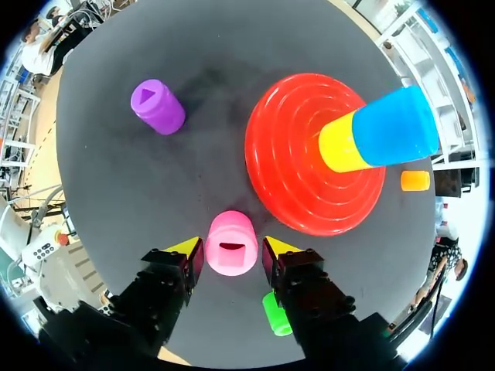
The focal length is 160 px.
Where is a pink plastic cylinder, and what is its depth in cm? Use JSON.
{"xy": [231, 242], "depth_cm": 9.6}
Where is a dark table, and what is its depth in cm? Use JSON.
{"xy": [146, 202], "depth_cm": 14.7}
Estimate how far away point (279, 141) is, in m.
0.127
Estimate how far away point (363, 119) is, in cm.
7.2
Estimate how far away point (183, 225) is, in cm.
14.8
